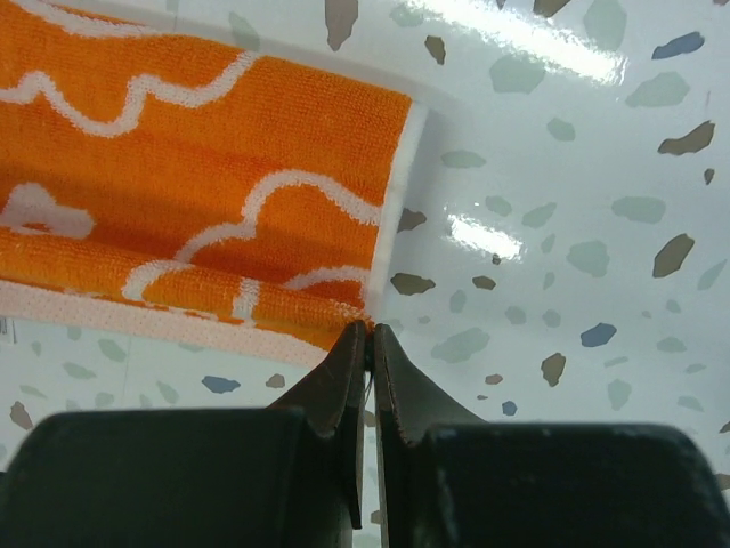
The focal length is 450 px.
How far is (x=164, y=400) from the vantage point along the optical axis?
240 millimetres

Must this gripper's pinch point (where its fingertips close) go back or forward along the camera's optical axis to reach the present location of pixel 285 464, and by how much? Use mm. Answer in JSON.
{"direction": "back", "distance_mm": 114}

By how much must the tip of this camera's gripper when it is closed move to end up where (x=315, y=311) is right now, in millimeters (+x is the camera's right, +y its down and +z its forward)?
(-18, -8, 2)

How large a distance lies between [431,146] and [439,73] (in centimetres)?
2.6

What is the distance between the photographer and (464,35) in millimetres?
155

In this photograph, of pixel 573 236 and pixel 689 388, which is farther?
pixel 689 388

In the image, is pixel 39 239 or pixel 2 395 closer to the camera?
pixel 39 239

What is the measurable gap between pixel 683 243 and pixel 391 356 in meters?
0.148

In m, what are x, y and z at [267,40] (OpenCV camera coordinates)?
(-0.038, -0.086, 0.159)

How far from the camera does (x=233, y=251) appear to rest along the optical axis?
0.174 meters

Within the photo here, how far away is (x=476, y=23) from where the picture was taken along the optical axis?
15.3cm

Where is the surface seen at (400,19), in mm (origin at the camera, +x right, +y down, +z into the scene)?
(9, -90, 154)

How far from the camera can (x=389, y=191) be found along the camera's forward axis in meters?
0.164

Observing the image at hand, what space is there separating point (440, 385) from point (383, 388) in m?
0.138

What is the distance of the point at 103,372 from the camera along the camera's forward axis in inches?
9.21

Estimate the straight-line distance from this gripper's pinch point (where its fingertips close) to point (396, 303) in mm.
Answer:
57

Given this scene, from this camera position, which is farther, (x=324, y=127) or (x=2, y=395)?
(x=2, y=395)

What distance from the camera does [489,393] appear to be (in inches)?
8.83

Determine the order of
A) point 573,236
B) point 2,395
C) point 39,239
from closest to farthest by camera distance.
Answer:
point 39,239 → point 573,236 → point 2,395

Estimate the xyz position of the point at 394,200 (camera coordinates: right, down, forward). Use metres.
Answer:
(0.007, -0.029, 0.164)

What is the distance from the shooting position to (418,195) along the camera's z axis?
18.2 centimetres

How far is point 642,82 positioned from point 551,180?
44 millimetres

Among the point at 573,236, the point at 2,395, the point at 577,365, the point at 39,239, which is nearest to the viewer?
the point at 39,239

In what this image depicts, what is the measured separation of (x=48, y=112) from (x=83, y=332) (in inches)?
4.30

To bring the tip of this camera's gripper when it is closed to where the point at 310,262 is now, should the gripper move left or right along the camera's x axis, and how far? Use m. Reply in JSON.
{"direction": "left", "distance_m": 0.023}

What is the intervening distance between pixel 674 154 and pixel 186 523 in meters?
0.198

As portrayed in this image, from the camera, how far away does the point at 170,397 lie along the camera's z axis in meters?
0.238
